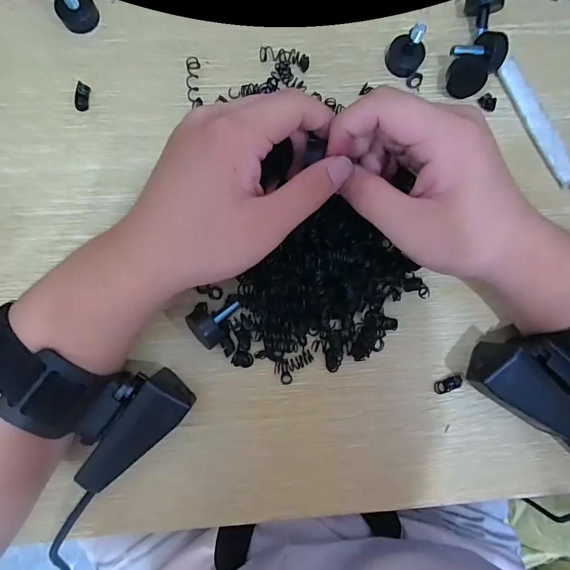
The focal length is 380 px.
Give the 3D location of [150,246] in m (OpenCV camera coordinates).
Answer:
(-0.065, -0.019, 0.182)

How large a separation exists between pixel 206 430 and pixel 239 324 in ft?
0.230

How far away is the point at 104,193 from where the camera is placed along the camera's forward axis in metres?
0.249

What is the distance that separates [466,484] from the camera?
0.248 metres

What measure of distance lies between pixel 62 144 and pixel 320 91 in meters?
0.176

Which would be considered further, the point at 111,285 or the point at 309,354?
the point at 309,354

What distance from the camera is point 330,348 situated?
0.246 meters

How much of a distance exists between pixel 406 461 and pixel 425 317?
0.095m

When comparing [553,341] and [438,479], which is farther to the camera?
[438,479]

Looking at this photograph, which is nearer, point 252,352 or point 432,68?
point 252,352

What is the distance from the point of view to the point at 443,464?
24.9 cm

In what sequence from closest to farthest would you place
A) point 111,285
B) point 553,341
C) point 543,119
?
point 111,285, point 553,341, point 543,119

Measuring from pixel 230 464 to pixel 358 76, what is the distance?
27.5cm

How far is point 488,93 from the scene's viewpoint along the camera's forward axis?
0.265 metres

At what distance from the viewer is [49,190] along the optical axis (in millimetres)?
246

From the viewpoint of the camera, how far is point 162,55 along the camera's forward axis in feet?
0.842

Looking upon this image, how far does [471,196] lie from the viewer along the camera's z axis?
0.604ft

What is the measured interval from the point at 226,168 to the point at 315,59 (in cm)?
14.6

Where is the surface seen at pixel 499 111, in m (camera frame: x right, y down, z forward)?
(0.153, -0.124, 0.269)

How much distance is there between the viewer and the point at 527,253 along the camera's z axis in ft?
0.660

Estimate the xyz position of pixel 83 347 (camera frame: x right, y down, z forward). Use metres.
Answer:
(-0.098, 0.030, 0.183)

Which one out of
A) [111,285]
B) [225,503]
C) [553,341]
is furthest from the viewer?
[225,503]

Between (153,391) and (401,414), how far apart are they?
15.8cm
